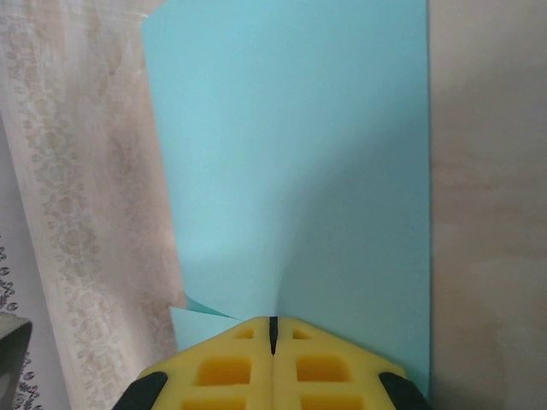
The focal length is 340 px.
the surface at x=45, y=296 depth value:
522 mm
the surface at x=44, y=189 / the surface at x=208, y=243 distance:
321 mm
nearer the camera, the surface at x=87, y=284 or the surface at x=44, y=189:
the surface at x=87, y=284
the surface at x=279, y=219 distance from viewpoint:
88 mm
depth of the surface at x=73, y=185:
251 mm
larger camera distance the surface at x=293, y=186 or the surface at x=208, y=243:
the surface at x=208, y=243
